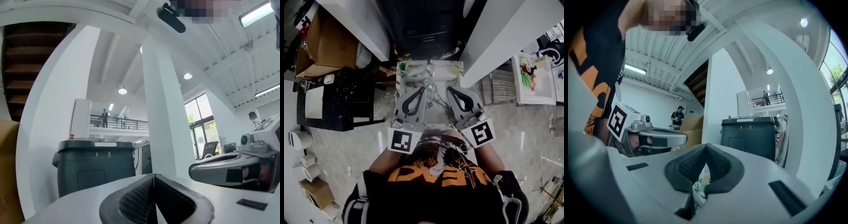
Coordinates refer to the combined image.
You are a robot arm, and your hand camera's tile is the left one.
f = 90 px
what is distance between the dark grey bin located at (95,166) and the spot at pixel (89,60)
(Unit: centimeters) ~167.9 centimeters.
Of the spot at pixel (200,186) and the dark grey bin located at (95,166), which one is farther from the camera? The dark grey bin located at (95,166).
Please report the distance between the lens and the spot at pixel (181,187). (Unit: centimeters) ~6.2 centimeters.
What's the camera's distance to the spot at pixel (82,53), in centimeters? ~100.6 centimeters.
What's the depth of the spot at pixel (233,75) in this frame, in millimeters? ~1664 millimeters.
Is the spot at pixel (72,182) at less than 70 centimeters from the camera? Yes.
